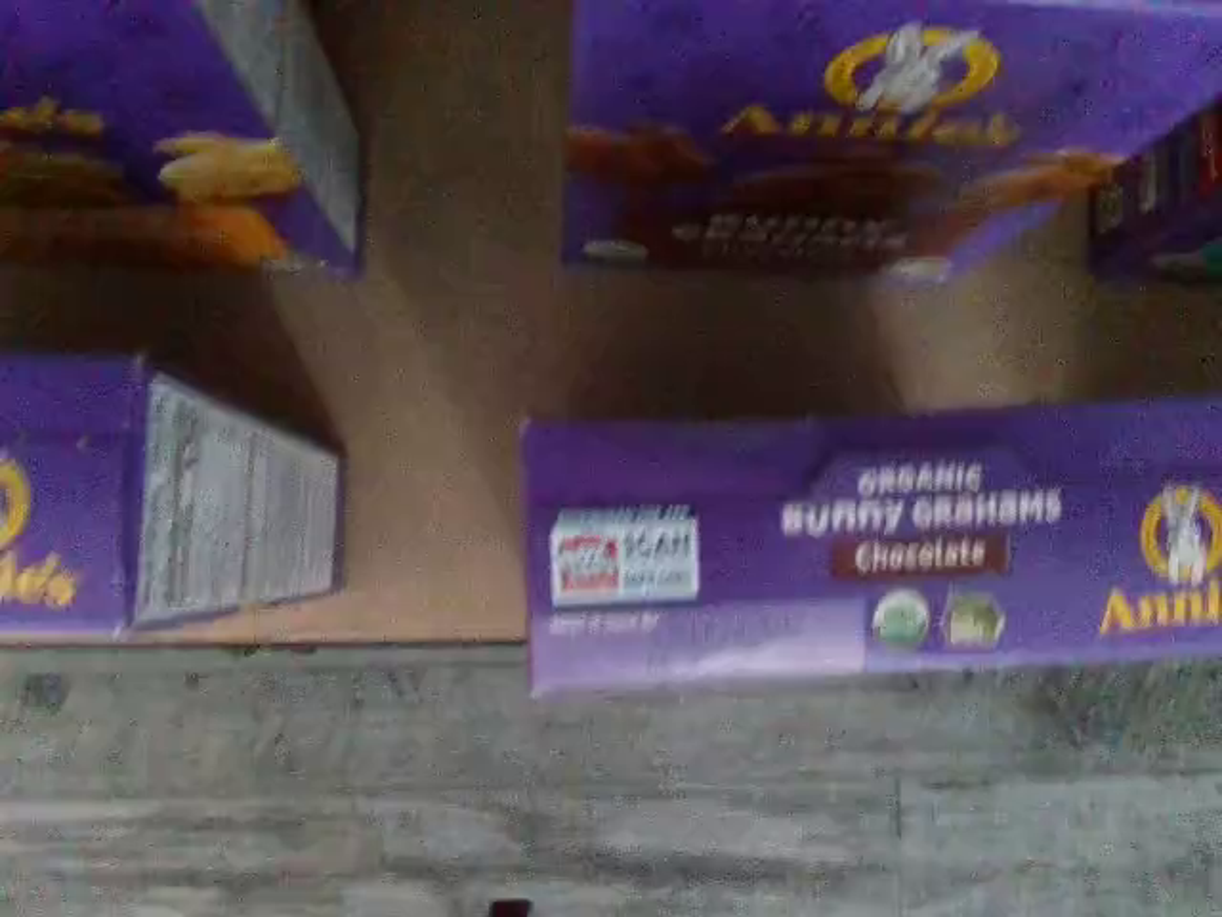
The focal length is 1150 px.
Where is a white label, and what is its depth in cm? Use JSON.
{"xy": [638, 553], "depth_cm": 19.3}
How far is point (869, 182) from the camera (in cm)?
29.8
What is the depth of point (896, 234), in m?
0.34
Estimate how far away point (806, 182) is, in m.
0.30
